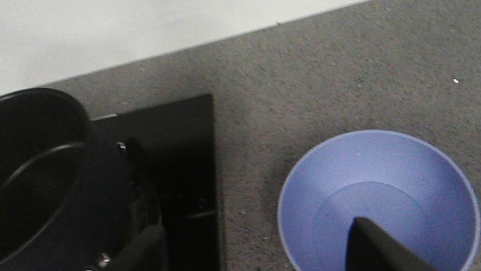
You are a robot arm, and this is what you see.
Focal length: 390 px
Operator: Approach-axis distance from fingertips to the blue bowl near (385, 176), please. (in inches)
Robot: 9.2 in
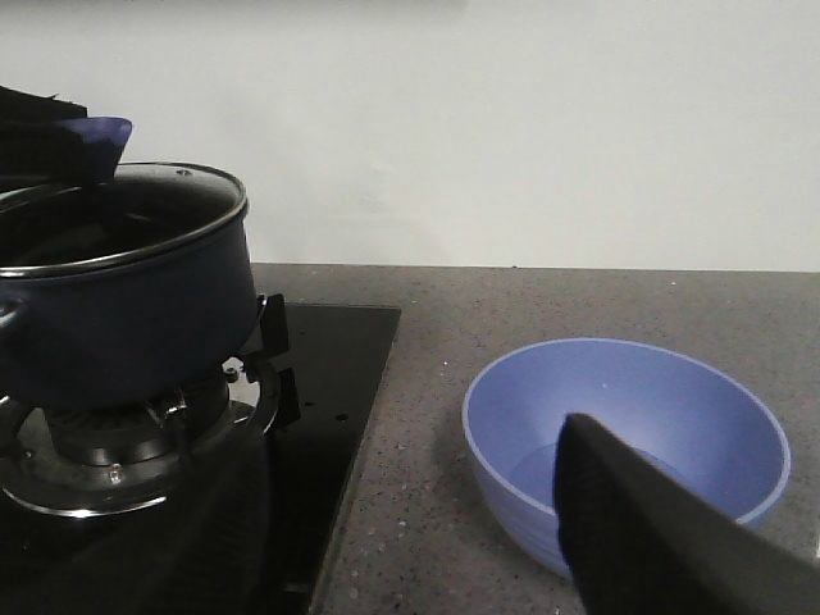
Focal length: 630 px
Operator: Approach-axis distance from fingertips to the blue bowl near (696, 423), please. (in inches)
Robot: 7.7 in
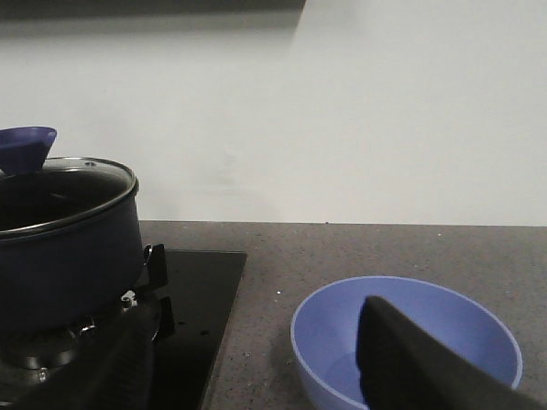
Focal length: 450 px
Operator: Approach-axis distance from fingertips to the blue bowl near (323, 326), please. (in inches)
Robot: 8.7 in
